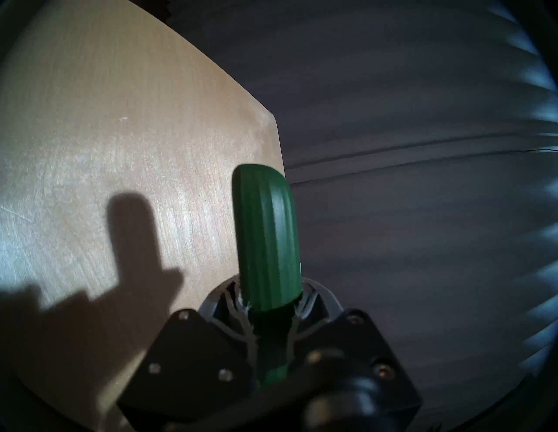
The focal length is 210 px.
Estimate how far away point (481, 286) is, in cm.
83.0
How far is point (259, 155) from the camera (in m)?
0.316
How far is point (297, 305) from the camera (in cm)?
9.3
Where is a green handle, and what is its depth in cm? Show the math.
Location: (262, 195)
Edges: (260, 164), (273, 309)
Apparent size = √((273 − 260)² + (309 − 164)²) = 146 px
Real size ≈ 6.4 cm
Depth = focal length × real size ÷ apparent size = 210 × 6.4 ÷ 146 = 9.2 cm
